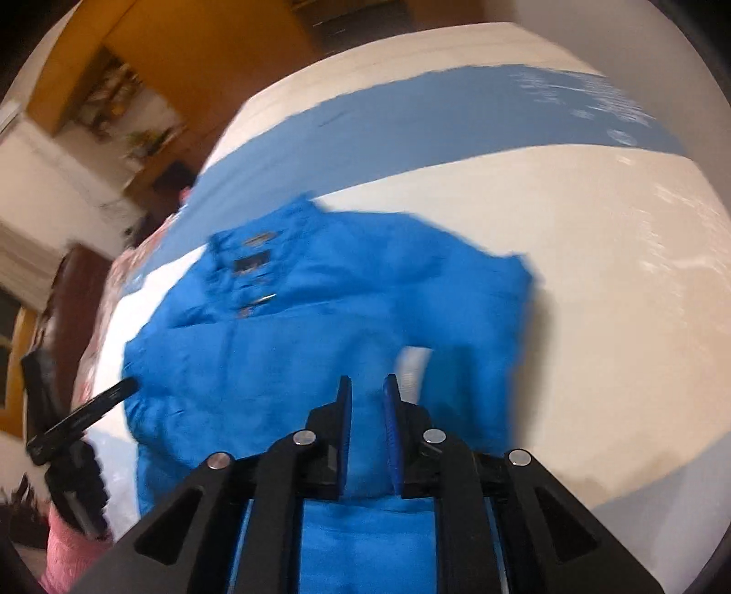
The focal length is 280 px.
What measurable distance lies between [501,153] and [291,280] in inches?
10.65

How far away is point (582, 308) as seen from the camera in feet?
0.570

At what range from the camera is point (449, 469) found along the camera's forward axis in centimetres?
6.2

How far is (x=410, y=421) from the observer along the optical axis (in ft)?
0.287

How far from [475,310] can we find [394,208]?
0.161 metres

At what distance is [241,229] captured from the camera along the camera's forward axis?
0.334m

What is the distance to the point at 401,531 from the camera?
0.145 m

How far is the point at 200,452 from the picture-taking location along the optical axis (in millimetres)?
202

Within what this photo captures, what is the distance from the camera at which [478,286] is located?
167 mm

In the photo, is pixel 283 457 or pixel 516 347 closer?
pixel 283 457

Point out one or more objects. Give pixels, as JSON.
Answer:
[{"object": "shirt", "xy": [320, 330]}]

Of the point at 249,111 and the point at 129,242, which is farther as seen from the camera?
the point at 129,242

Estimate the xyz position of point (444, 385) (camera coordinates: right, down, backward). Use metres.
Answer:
(0.046, 0.044, -0.154)

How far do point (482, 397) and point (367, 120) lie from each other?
1.370 feet

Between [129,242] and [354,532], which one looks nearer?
[354,532]

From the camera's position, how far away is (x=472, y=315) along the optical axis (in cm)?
16.2

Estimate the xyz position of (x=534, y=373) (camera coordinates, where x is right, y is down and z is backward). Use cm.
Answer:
(12.3, 4.6, -17.4)

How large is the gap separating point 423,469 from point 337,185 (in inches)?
12.95
